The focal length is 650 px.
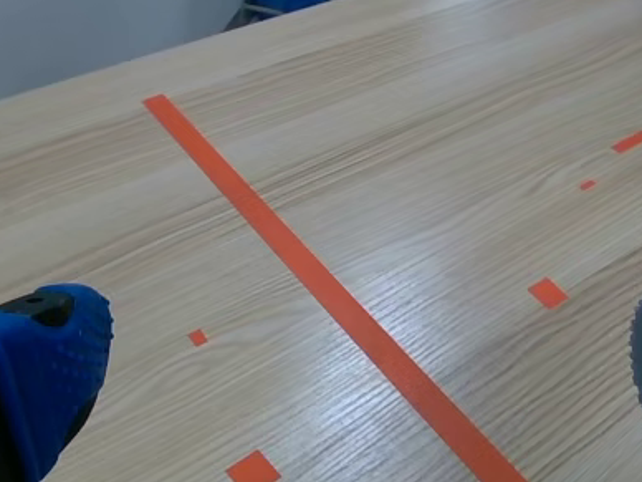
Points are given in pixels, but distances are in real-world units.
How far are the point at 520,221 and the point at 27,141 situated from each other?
0.364 meters

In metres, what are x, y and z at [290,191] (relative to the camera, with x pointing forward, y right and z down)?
(0.462, -0.022, -0.034)

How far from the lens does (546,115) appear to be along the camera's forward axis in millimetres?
543

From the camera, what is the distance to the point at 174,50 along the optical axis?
0.589 meters

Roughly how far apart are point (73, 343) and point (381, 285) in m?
0.314

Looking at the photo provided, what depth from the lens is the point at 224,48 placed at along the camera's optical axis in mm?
595

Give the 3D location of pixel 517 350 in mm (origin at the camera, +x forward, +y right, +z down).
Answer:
(372, 113, 63)

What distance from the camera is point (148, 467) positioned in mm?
312

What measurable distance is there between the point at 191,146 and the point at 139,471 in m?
0.258

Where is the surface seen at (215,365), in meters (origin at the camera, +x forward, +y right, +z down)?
(0.357, -0.058, 0.069)

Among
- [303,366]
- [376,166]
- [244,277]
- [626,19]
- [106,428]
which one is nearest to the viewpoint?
[106,428]

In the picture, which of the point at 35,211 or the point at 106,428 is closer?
the point at 106,428

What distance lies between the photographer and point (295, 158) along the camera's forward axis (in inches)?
19.23

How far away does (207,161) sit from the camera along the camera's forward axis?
0.481 meters

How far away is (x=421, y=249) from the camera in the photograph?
0.427 m

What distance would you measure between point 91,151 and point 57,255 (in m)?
0.107

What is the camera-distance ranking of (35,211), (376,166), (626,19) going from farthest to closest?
(626,19)
(376,166)
(35,211)

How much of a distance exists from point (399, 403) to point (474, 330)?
0.229 feet

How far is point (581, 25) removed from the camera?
656 mm

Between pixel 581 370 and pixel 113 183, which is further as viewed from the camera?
pixel 113 183

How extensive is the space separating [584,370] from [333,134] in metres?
0.255

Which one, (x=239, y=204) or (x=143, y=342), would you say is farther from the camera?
(x=239, y=204)

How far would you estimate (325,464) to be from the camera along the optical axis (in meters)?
0.317
